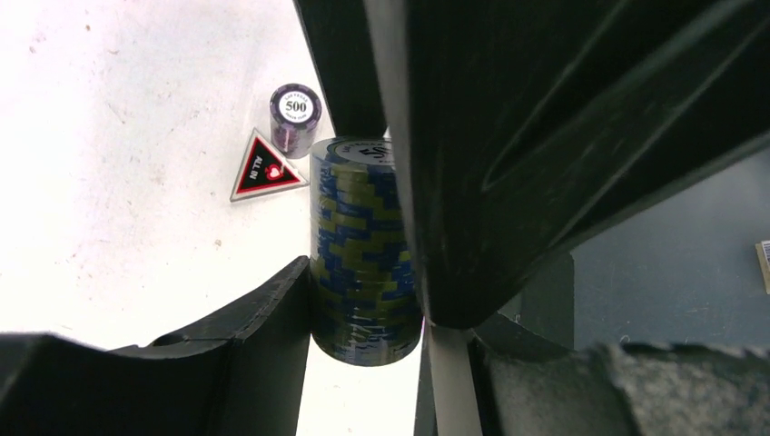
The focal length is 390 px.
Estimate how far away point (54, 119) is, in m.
0.32
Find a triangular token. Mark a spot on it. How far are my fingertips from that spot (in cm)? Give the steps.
Where the fingertips would meet: pixel (369, 267), depth ≈ 14.9 cm
Triangular token: pixel (268, 176), depth ≈ 35.1 cm
Ahead = object depth - fingertip depth = 35.1 - 14.9 = 20.2 cm
Right of the fingertips ≈ -9.7 cm
Down from the fingertips ≈ -5.8 cm
Total distance = √(ahead² + right² + down²) = √(20.2² + (-9.7)² + (-5.8)²) = 23.1 cm
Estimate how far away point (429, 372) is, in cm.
36.4
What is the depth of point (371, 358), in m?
0.12
